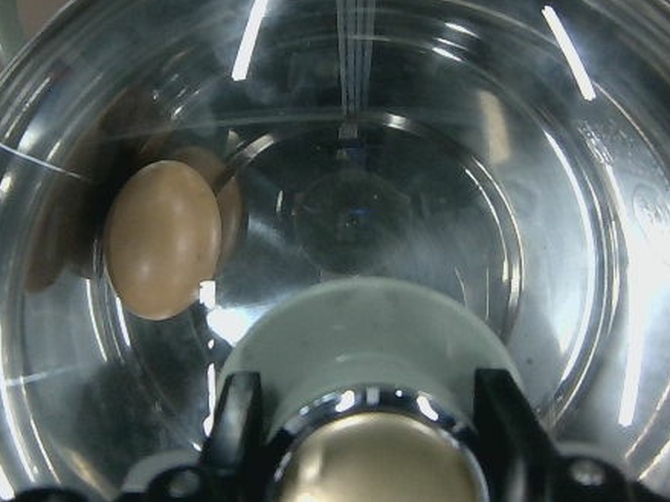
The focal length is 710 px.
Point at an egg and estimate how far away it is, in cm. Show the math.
Pixel: (165, 237)
Edge pixels: (162, 160), (162, 319)
Size in pixels = 319 - 160 = 159 px
True size: about 5.7 cm
Depth = focal length * true size / size in pixels = 710 * 5.7 / 159 = 25.5 cm
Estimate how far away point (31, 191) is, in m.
0.20
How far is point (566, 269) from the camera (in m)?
0.28
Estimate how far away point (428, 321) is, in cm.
15.0
